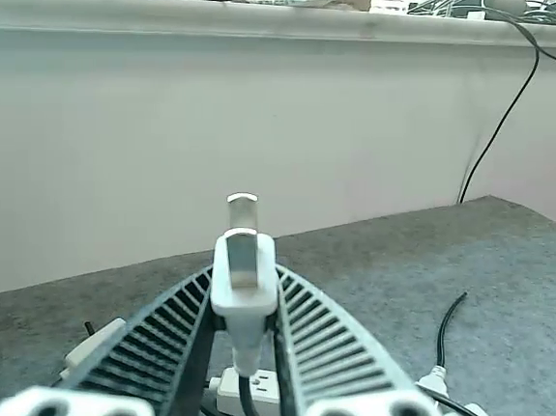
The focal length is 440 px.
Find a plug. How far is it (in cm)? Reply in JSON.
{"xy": [244, 281], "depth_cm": 11.1}
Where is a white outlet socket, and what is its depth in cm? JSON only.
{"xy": [263, 382], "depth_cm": 30.8}
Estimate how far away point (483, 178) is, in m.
0.733
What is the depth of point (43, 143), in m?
0.422
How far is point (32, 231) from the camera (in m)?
0.441
